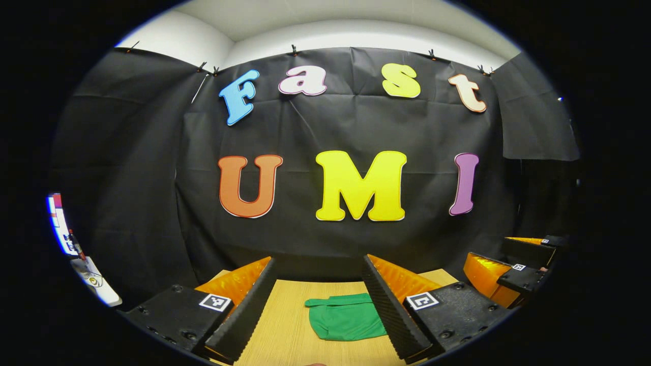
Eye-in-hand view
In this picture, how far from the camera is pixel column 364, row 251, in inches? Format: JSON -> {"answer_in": 19.2}
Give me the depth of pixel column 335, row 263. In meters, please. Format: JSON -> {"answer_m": 0.490}
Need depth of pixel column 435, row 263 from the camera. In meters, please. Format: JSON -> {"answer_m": 0.504}
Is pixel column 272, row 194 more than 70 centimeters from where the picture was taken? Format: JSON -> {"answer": false}
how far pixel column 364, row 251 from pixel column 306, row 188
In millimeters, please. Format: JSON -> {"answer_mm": 305}
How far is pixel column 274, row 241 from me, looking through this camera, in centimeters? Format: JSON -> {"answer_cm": 48.0}
